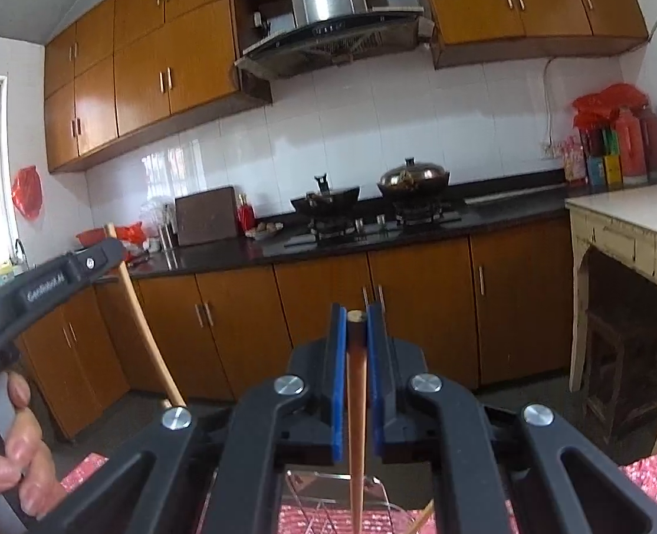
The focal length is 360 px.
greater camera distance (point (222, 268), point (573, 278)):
point (222, 268)
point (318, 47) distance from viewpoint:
136 cm
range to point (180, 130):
188 cm
